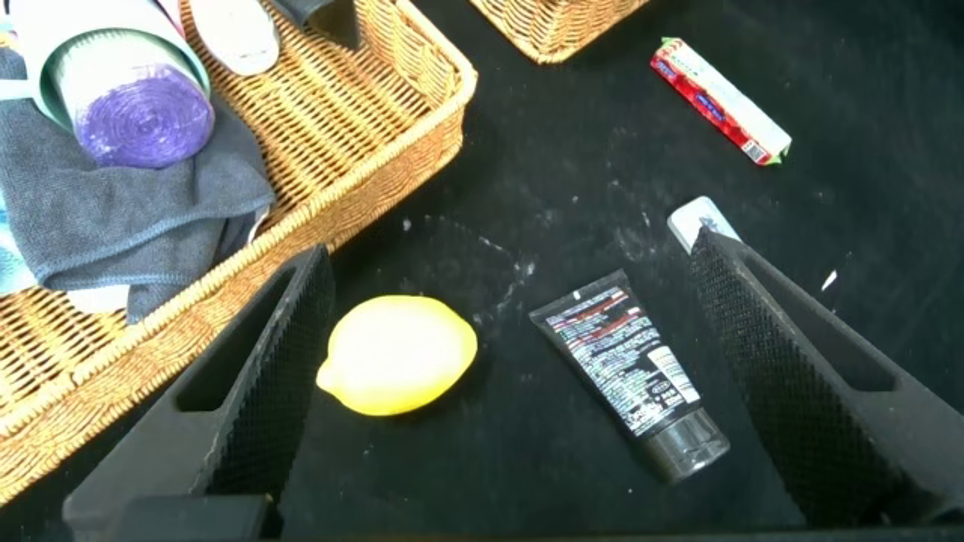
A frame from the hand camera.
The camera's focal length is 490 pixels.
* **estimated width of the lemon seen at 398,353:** 0.07 m
